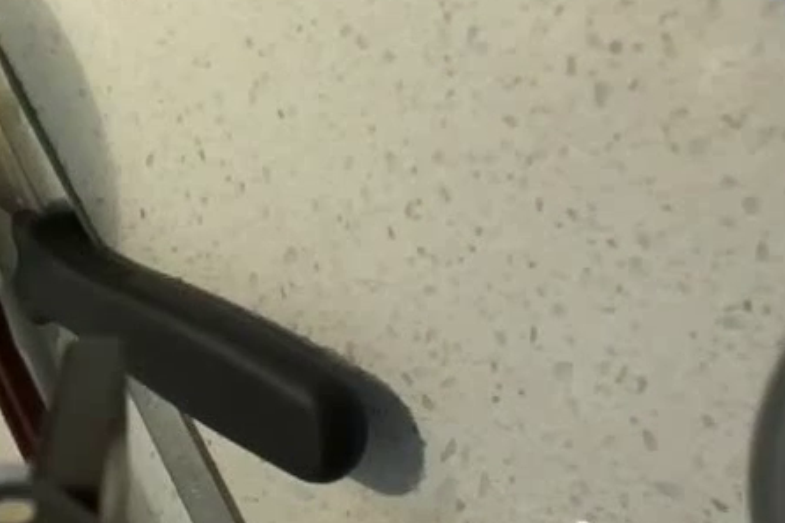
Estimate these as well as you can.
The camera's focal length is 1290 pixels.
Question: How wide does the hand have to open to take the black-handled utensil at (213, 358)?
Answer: about 3cm

